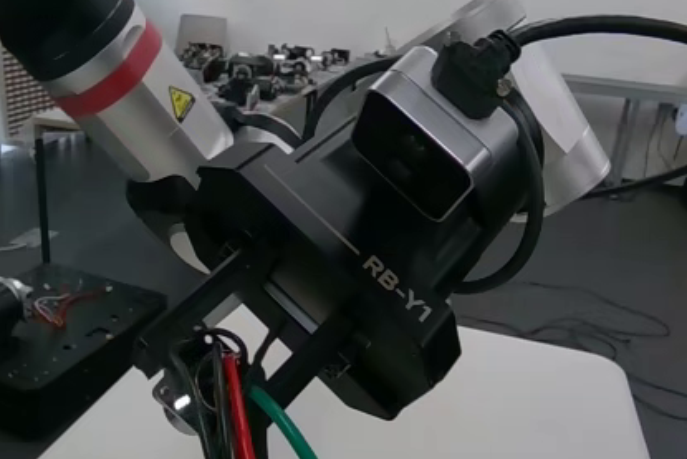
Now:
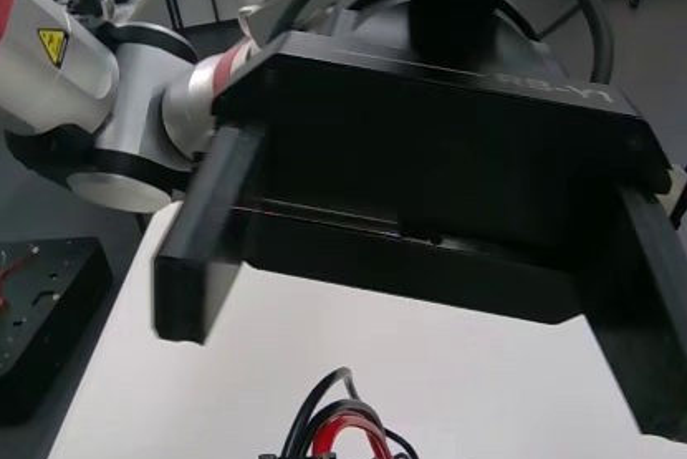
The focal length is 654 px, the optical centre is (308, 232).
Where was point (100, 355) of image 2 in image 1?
[115, 392]
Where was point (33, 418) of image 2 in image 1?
[45, 441]
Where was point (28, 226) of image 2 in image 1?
[113, 266]
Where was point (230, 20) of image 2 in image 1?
hidden
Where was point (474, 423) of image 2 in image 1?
out of view
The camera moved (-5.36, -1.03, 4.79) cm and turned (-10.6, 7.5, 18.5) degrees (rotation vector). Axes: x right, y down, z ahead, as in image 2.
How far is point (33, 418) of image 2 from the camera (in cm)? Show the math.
Same point in image 1: (45, 441)
Lens distortion: small
With the camera's turn undone = (45, 441) rotated by (10.6, -7.5, -18.5) degrees = (21, 408)
Parallax in x = 21 - 33 = -12 px
Pixels from centre = 21 - 308 = -287 px
Depth = (focal length * move right - pixels from centre * move ahead) / parallax = (654 * (-5.36) - (-287) * 4.79) / (-12) = (-3505.44 - (-1374.73)) / (-12) = -2130.71 / (-12) = 177.6 cm
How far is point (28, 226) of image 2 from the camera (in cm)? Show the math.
Same point in image 1: (113, 266)
Lens distortion: small
With the camera's turn undone = (113, 266) rotated by (10.6, -7.5, -18.5) degrees = (20, 223)
Parallax in x = 20 - 28 = -8 px, too small to triangulate
Depth ≈ 275.6 cm
